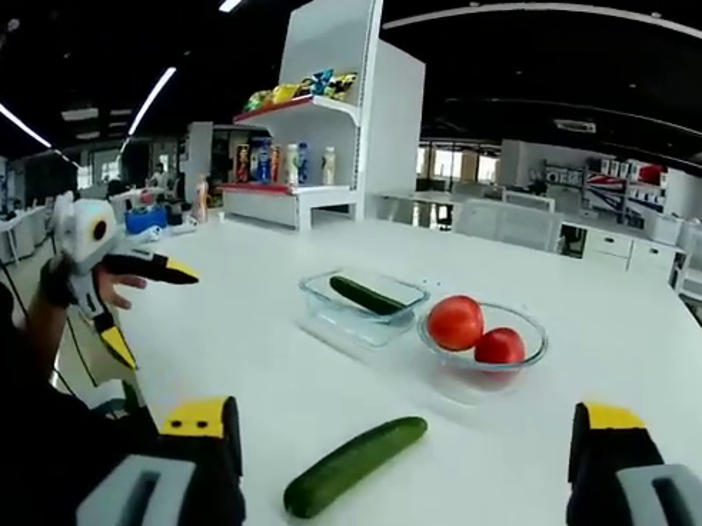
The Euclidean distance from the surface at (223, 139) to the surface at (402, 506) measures 802 centimeters.
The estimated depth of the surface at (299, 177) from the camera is 148 centimeters.
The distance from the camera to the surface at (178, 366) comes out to 36 centimeters.
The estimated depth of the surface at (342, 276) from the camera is 55 centimeters.
